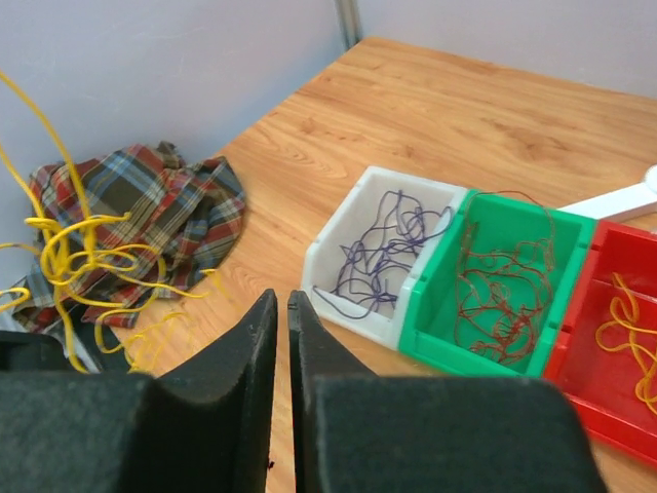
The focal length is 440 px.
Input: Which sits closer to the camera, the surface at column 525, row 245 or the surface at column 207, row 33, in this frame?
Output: Of the surface at column 525, row 245 and the surface at column 207, row 33, the shallower in depth is the surface at column 525, row 245.
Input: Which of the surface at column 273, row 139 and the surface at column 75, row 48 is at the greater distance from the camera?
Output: As for the surface at column 273, row 139 and the surface at column 75, row 48, the farther away is the surface at column 273, row 139.
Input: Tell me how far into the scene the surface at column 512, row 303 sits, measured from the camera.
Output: From the lens, the surface at column 512, row 303 is about 0.461 meters away.
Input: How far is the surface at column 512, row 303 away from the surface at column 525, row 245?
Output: The actual distance between the surface at column 512, row 303 and the surface at column 525, row 245 is close to 0.062 meters.
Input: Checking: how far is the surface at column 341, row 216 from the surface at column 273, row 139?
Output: Going straight from the surface at column 341, row 216 to the surface at column 273, row 139 covers 0.308 meters.
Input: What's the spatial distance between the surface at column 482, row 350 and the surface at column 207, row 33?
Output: The segment joining the surface at column 482, row 350 and the surface at column 207, row 33 has a length of 0.612 meters.
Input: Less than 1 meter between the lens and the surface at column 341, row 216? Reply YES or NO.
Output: YES
